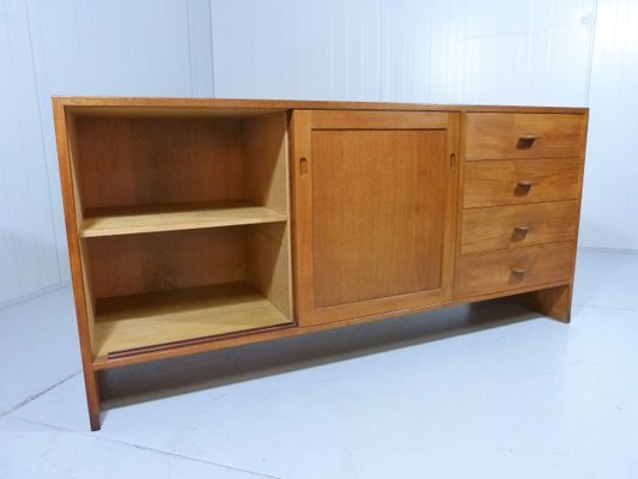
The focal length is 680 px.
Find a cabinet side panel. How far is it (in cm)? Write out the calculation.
Location: (77, 264)
Edge pixels: (58, 101), (96, 429)
Apparent size = √((96 − 58)² + (429 − 101)²) = 330 px
Actual size ≈ 76.4 cm
Distance = focal length × actual size / apparent size = 680 × 76.4 / 330 = 157.4 cm
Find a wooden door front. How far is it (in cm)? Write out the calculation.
Location: (374, 211)
Edge pixels: (359, 316), (386, 113)
Apparent size = √((386 − 359)² + (316 − 113)²) = 205 px
Actual size ≈ 55.9 cm
Distance = focal length × actual size / apparent size = 680 × 55.9 / 205 = 185.4 cm
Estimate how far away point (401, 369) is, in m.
1.923
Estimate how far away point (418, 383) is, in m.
1.838
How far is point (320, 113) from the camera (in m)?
1.730
